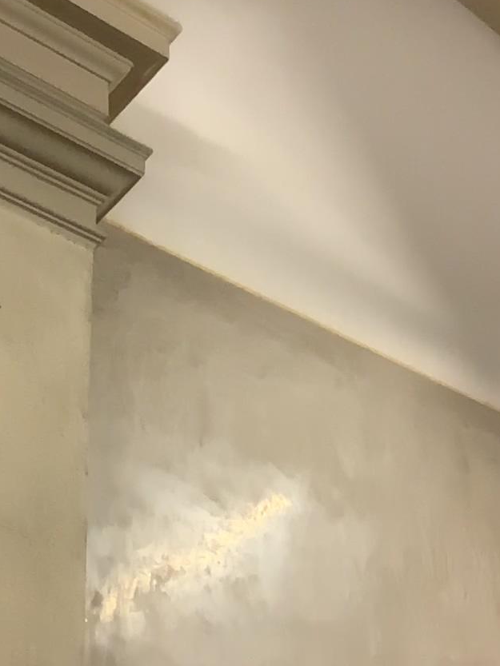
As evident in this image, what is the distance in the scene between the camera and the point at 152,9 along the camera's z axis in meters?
4.01

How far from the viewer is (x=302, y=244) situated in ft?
13.5

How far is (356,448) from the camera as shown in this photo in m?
3.76

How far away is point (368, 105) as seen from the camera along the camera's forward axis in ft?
16.1

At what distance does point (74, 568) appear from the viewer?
260cm

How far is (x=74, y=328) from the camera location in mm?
2977

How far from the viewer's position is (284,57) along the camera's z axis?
4684mm

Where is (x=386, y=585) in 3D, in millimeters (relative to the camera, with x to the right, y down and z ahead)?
(375, 698, 3530)

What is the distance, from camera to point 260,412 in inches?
140

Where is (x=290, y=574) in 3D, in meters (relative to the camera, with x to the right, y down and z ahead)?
(0.10, 0.62, 3.29)

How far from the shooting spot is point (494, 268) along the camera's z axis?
489 centimetres
